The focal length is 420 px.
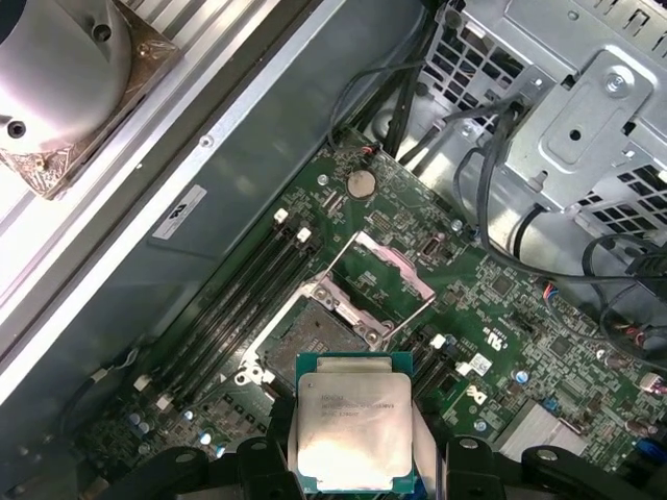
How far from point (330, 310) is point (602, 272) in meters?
0.205

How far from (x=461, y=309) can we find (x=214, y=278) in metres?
0.177

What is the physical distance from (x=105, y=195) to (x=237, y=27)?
0.168 meters

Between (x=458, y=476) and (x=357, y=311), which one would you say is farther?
(x=357, y=311)

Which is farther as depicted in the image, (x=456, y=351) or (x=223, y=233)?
(x=456, y=351)

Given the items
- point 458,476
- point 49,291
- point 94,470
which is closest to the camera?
point 458,476

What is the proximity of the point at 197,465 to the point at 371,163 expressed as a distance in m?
0.237

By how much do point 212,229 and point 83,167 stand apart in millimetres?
166

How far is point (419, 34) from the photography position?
0.964 feet

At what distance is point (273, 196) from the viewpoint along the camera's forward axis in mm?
292

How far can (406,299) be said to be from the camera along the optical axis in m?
0.292

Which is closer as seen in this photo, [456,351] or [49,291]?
[49,291]

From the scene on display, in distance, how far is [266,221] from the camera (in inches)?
11.72

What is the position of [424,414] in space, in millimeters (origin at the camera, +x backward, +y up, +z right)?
(-137, -53, 31)

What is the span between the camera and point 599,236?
12.22 inches

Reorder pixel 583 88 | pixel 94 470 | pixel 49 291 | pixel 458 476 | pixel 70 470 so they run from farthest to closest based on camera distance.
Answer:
pixel 94 470
pixel 70 470
pixel 583 88
pixel 49 291
pixel 458 476

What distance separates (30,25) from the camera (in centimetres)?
24.3

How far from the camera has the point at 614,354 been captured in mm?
284

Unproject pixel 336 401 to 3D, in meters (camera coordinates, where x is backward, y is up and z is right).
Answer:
(-0.156, -0.056, 0.002)

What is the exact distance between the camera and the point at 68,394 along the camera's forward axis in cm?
23.1

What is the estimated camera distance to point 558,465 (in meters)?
0.101

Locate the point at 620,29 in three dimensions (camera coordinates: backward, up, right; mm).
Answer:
(-215, 118, 152)

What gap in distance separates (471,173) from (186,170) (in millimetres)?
227
